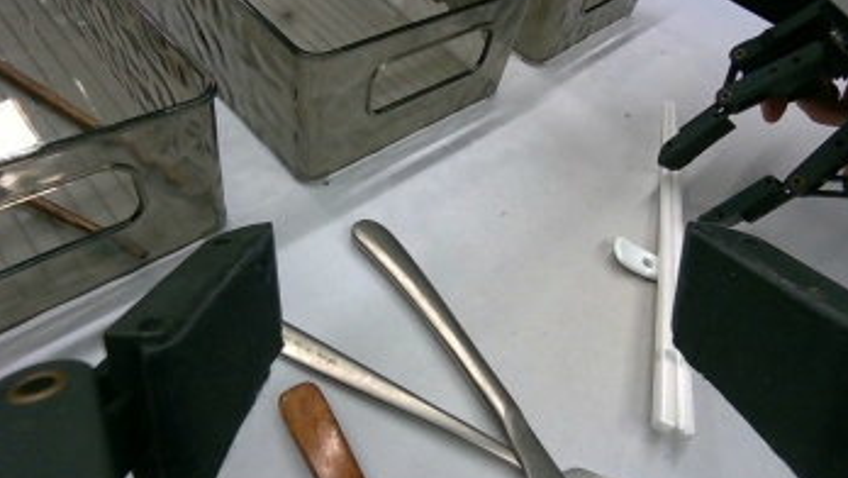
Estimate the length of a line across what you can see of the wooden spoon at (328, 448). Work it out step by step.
Actual span ≈ 1.4 cm
Edge pixels: (306, 460), (345, 440)
Span in pixels = √((345 − 306)² + (460 − 440)²) = 44 px
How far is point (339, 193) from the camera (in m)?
0.26
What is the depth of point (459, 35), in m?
0.26
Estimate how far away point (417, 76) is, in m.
0.33
